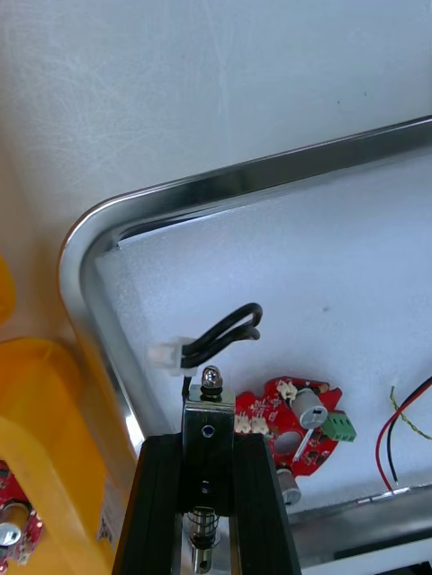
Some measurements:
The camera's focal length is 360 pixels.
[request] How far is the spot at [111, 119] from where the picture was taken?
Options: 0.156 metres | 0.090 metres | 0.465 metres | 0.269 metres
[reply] 0.156 metres
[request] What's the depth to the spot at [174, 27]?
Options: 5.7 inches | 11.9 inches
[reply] 5.7 inches
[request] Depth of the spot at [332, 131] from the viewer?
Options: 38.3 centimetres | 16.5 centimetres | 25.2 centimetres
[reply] 16.5 centimetres
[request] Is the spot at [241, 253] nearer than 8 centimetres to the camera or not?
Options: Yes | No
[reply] No
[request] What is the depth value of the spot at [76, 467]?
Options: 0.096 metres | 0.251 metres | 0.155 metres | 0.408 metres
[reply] 0.155 metres
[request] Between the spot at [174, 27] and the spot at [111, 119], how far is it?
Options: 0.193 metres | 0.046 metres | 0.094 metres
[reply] 0.046 metres
